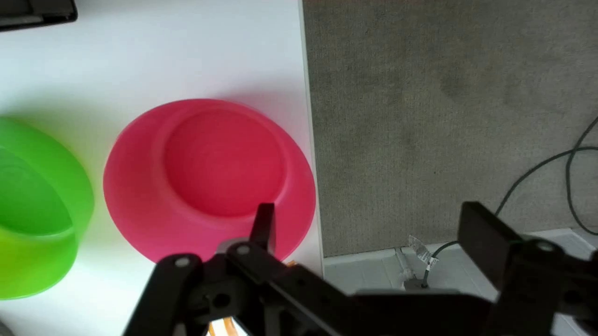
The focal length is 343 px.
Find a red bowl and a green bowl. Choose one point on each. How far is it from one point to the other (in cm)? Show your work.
Red bowl: pixel (210, 168), depth: about 23.6 cm
Green bowl: pixel (41, 210), depth: about 24.7 cm
Offset in the image plane: about 12.9 cm
Depth offset = 24.7 - 23.6 = 1.1 cm
Distance = sqrt(offset in the image plane^2 + depth offset^2) = sqrt(12.9^2 + 1.1^2) = 12.9 cm
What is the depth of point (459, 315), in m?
0.086
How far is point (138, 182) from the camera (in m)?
0.218
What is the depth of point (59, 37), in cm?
19.7
